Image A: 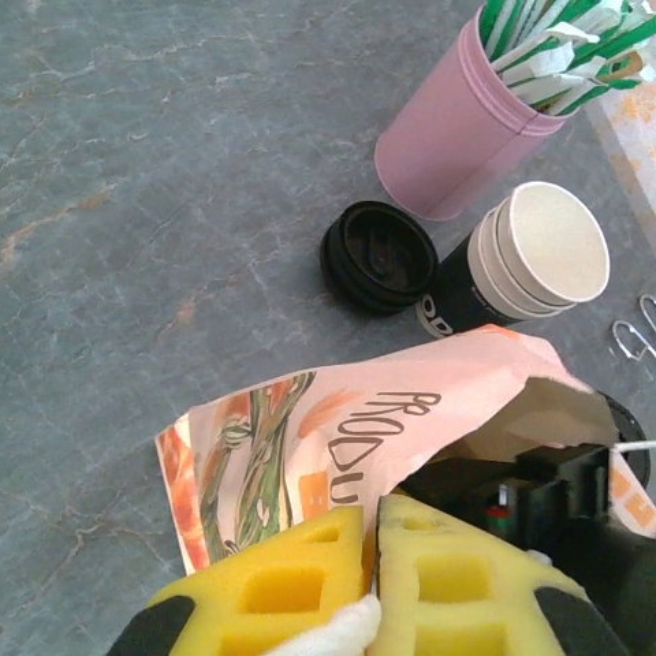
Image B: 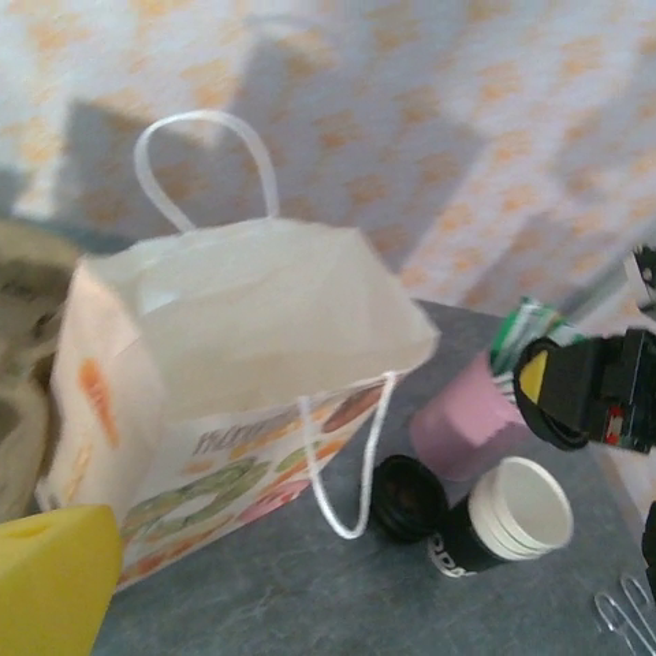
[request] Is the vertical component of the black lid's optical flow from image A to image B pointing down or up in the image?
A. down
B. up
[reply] A.
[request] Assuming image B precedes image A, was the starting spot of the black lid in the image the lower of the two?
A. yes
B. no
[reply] A.
